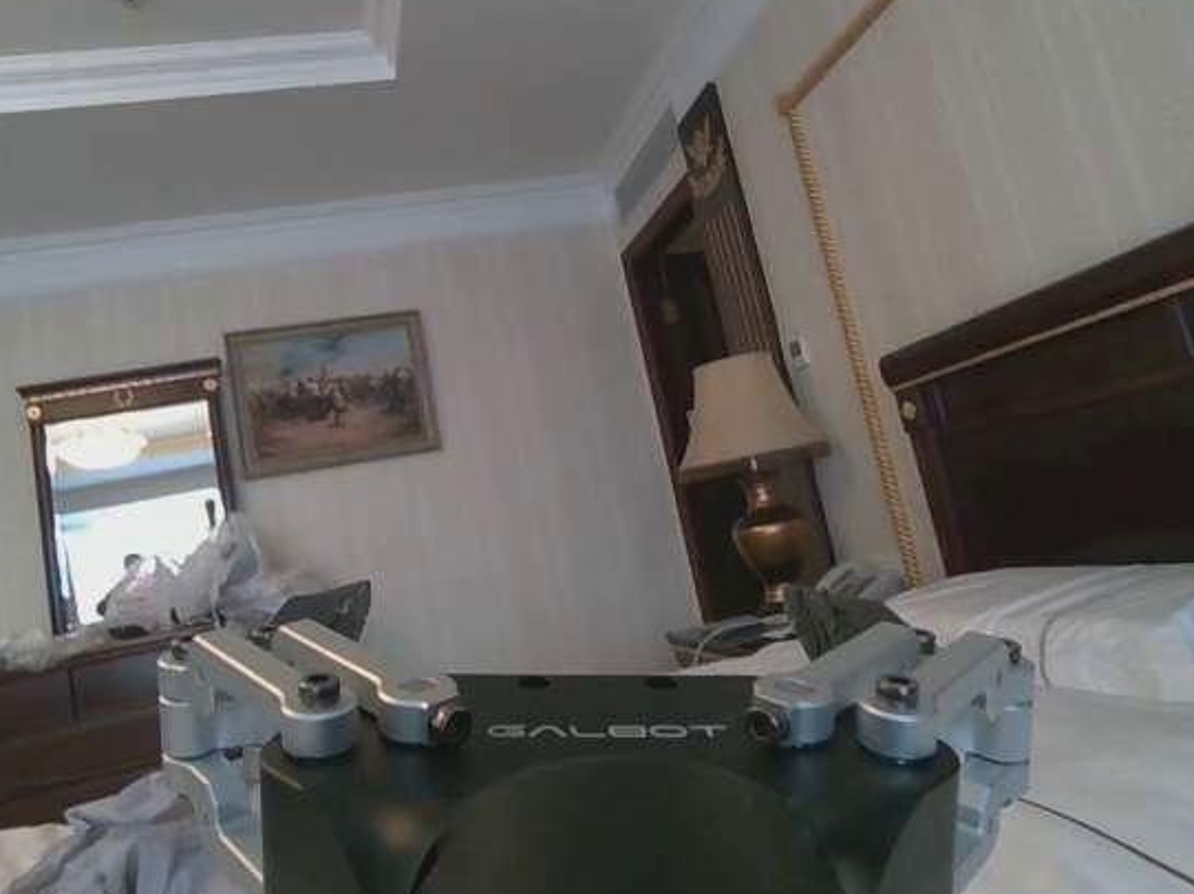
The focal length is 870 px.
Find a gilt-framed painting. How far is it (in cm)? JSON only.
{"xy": [329, 389], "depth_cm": 358.0}
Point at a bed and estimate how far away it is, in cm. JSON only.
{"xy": [1139, 751], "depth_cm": 67.0}
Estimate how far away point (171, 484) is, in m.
3.360
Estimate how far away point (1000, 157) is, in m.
1.717
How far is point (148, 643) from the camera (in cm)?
283.7
